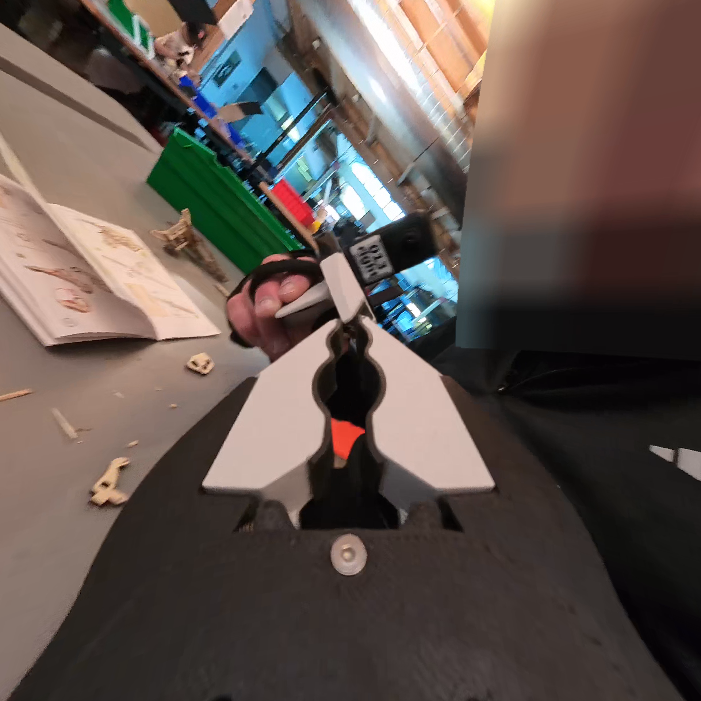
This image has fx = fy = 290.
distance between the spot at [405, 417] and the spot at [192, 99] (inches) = 141
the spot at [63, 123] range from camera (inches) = 16
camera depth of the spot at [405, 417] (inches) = 3
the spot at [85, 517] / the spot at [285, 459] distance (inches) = 6
